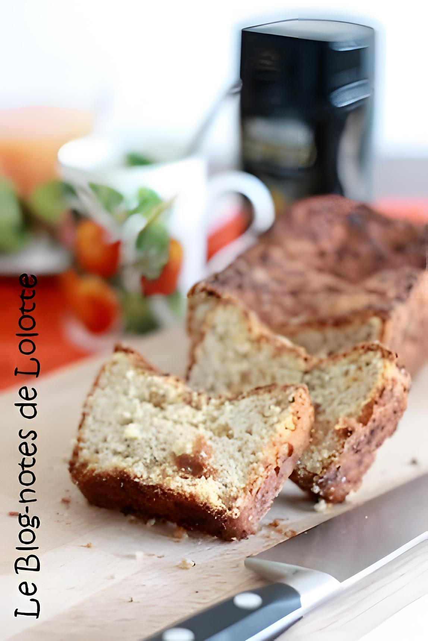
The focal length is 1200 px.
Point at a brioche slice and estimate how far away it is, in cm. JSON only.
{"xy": [187, 447], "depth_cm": 50.7}
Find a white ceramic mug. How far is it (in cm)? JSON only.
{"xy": [168, 187], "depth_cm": 65.0}
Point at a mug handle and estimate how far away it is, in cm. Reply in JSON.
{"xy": [258, 206], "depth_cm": 68.6}
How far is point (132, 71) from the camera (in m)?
0.690
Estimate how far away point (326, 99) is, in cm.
56.5
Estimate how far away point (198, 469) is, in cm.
49.9
